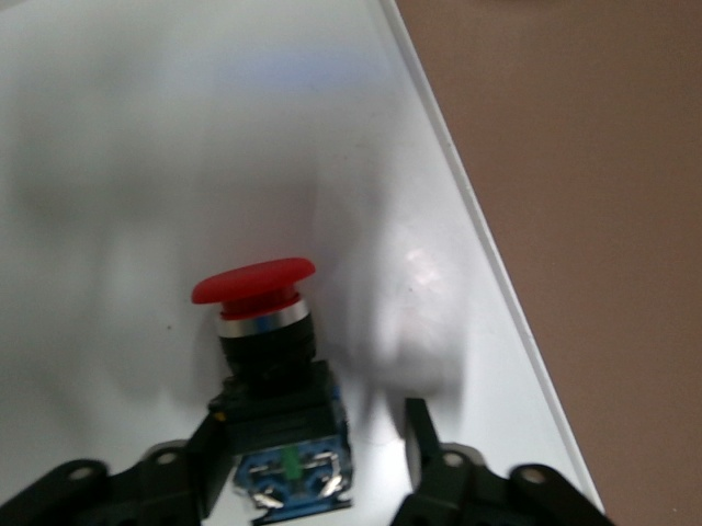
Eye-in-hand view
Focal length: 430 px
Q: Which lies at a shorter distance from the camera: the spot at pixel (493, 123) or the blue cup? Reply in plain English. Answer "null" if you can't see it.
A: null
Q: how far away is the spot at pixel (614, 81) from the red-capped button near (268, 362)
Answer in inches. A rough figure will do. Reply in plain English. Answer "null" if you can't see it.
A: Approximately 7 in.
